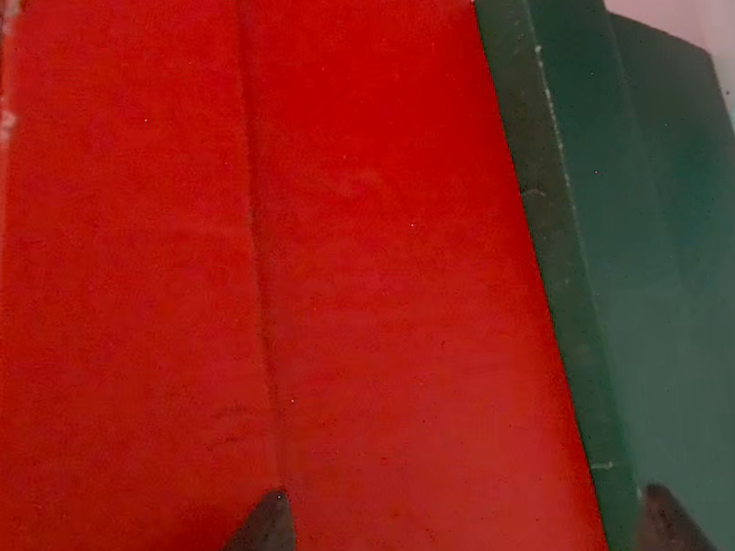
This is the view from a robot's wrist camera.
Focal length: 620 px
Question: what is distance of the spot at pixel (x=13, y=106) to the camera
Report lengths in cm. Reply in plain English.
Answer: In camera coordinates, the spot at pixel (x=13, y=106) has a depth of 10.8 centimetres.

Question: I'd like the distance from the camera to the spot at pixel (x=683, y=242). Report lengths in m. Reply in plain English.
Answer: Looking through the camera, the spot at pixel (x=683, y=242) is about 0.183 metres away.

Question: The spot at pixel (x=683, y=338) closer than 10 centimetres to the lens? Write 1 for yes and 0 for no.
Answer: 0

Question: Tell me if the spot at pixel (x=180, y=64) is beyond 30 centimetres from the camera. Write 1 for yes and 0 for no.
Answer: 0

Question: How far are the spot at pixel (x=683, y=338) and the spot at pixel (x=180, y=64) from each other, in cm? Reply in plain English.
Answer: As the crow flies, the spot at pixel (x=683, y=338) to the spot at pixel (x=180, y=64) is 14.4 centimetres.

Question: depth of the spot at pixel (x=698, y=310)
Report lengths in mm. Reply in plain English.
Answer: The z-distance from the camera to the spot at pixel (x=698, y=310) is 176 millimetres.

